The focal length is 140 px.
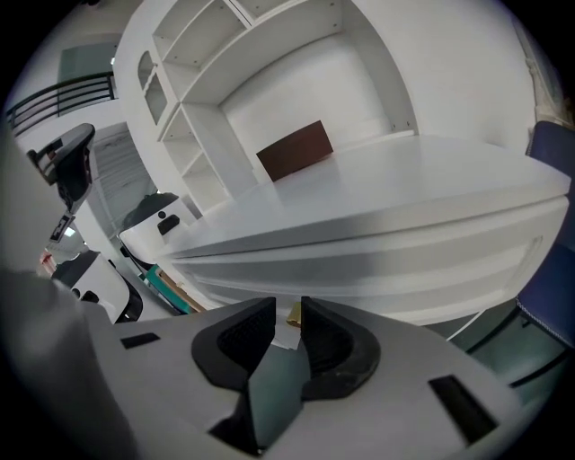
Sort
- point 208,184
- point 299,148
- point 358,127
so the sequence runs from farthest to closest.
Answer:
point 208,184 → point 358,127 → point 299,148

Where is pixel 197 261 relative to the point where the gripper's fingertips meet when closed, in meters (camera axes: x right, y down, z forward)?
(-0.123, -0.008, 0.064)

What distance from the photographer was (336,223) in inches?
2.86

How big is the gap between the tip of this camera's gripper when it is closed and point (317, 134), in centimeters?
38.2

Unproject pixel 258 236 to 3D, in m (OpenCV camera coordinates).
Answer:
(-0.023, 0.005, 0.101)

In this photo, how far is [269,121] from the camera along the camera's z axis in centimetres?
53.1

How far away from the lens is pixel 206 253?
0.497 feet

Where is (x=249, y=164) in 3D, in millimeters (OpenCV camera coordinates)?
(-209, -353, 672)

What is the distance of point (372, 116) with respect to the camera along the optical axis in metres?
0.386

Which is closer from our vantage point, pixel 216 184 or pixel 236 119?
pixel 236 119

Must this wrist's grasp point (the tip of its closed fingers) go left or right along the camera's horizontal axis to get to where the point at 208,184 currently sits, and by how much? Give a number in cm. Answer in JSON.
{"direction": "left", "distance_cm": 46.6}

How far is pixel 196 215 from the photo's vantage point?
44.84 inches

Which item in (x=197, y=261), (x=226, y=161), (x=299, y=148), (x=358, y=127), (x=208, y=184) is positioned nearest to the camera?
(x=197, y=261)

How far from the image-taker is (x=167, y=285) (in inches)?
19.52

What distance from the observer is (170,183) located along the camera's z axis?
1.011 meters

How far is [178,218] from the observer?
783 millimetres

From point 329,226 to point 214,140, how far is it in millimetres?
669

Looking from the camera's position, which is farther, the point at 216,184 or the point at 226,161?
the point at 216,184

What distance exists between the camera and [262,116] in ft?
1.710

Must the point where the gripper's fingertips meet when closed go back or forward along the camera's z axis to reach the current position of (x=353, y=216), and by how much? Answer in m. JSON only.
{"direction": "back", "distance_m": 0.040}

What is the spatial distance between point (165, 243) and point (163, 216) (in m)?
0.176

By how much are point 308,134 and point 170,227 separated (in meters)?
0.955

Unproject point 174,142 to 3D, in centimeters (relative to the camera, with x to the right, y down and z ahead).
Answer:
(-62.3, -48.5, 53.5)

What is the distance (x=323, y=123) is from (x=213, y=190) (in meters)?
0.692

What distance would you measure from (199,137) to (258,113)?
0.295 m

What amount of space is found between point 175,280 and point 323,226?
675 mm
